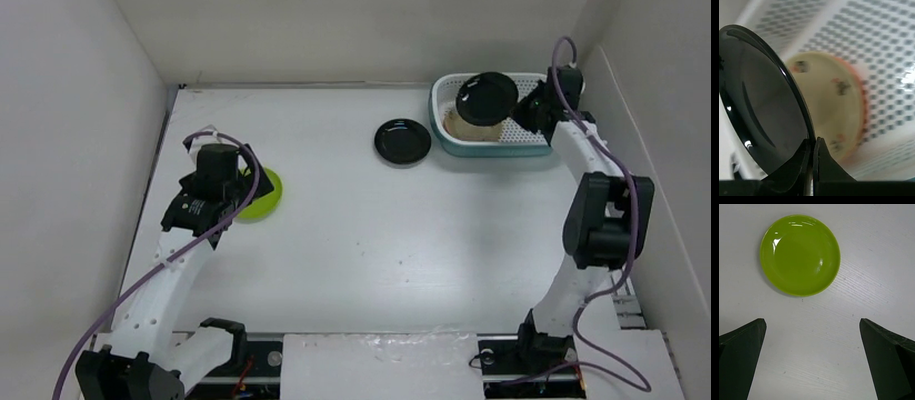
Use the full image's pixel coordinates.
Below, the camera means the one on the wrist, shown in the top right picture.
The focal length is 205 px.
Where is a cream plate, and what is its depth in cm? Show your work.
Location: (836, 104)
Edges: (814, 51), (855, 147)
Size in pixels = sqrt((855 - 814)^2 + (147 - 51)^2) = 104 px
Physical size ≈ 13.3 cm
Depth = focal length * physical size / size in pixels = 205 * 13.3 / 104 = 26.2 cm
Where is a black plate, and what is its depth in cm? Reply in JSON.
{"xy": [760, 104], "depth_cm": 19.4}
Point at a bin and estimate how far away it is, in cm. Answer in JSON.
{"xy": [914, 54], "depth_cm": 22.6}
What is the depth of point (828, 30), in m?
0.281
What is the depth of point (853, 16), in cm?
26.0
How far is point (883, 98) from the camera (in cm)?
24.9
